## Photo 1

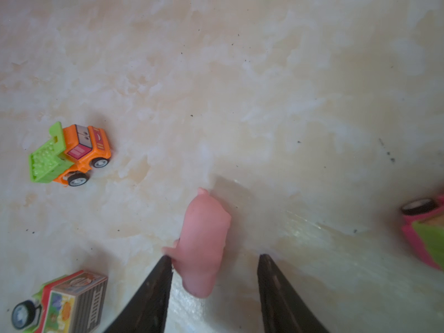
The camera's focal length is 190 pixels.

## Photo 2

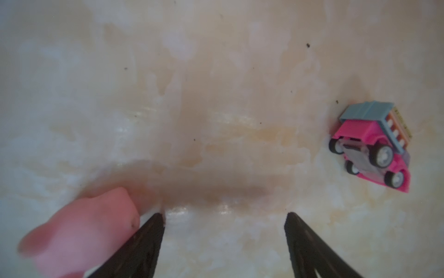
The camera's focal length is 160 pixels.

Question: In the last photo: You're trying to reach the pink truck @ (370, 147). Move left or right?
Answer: right

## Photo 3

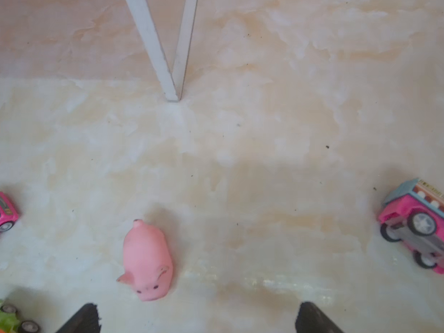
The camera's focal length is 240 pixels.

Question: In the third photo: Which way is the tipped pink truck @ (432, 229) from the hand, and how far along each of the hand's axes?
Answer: right: 13 cm; up: 0 cm; forward: 5 cm

